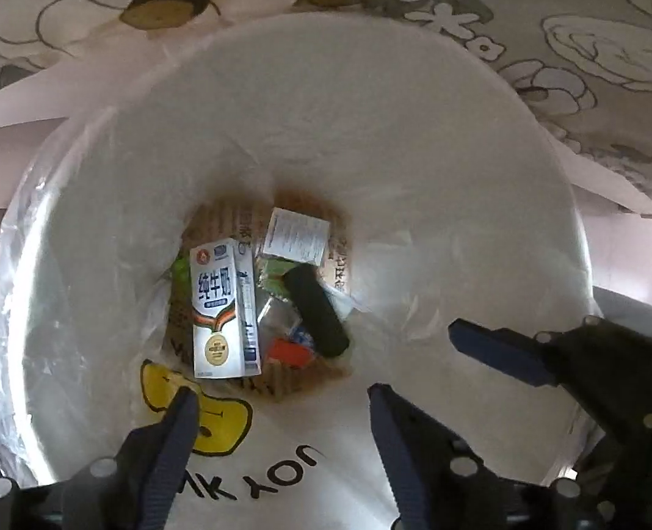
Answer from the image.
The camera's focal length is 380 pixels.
### the depth at pixel [474, 202]? Use centimeters. Round it. Format: JSON
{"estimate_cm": 19}

### Of pixel [257, 220] and pixel [284, 457], which has the smaller depth? Format: JSON
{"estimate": "pixel [284, 457]"}

### In this photo, does pixel [334, 529] lie less than 37 cm from the point the shot was taken from? Format: JSON
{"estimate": true}

### From where the camera sits, does pixel [168, 437] lie nearer than pixel [439, 148]? Format: JSON
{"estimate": true}

### Kindly provide the distance between pixel [474, 202] and pixel [257, 220]. Use centimeters. Round it. Format: JSON
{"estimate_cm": 21}

### If I'm looking through this camera, how far away is pixel [434, 341]? Use centimeters. Round it. Format: JSON
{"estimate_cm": 25}

